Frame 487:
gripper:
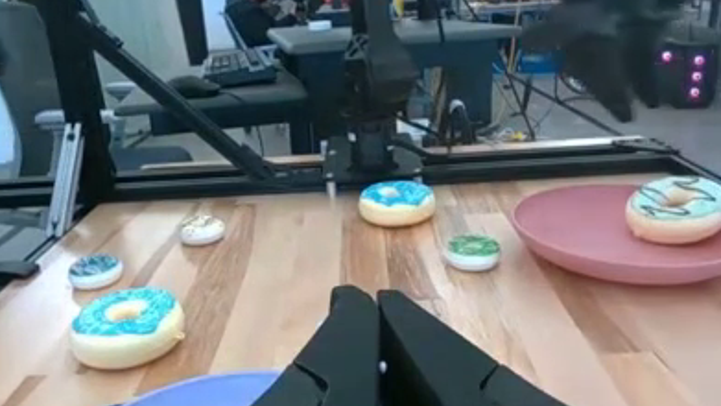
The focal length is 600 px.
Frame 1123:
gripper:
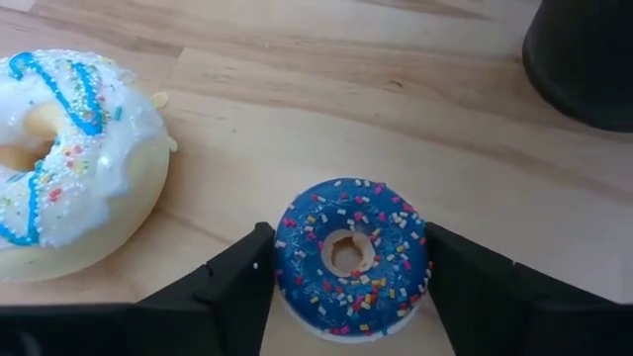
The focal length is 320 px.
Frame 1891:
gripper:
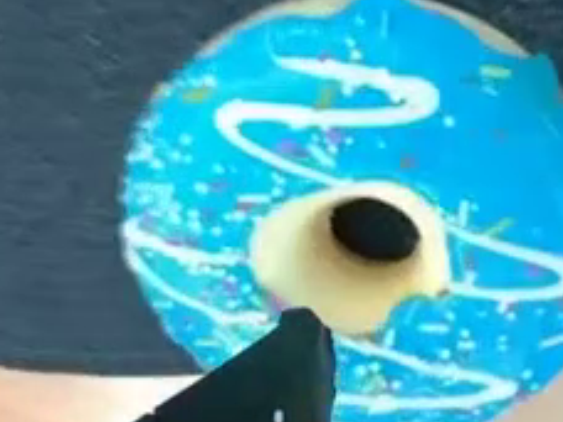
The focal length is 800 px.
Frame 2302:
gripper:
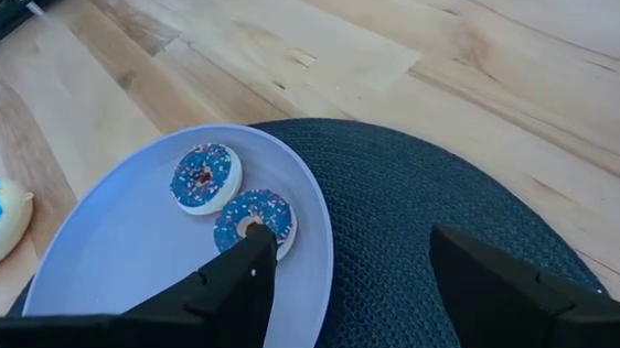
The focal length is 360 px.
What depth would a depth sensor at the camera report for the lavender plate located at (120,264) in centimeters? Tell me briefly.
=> The camera is 23.8 cm from the lavender plate located at (120,264).
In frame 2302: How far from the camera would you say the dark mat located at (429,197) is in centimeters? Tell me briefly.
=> Roughly 19.8 cm from the viewpoint.
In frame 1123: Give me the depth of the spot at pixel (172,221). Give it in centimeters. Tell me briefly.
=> That's 11.2 cm.
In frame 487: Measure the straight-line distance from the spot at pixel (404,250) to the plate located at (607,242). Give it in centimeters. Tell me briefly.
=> Roughly 18.3 cm.
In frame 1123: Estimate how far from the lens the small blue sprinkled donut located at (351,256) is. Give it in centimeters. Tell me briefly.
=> Somewhere near 10.1 cm.
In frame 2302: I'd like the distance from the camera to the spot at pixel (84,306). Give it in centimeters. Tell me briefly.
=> It's roughly 22.7 cm from the lens.
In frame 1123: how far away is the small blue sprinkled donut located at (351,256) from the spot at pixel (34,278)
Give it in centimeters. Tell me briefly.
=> It comes to 9.5 cm.
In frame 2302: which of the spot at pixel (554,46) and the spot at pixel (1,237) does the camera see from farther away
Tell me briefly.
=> It would be the spot at pixel (1,237).
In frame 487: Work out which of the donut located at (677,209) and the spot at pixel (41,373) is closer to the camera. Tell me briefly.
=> It looks like the spot at pixel (41,373) is nearer.
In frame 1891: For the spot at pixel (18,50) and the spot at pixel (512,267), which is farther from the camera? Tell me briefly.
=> That's the spot at pixel (18,50).
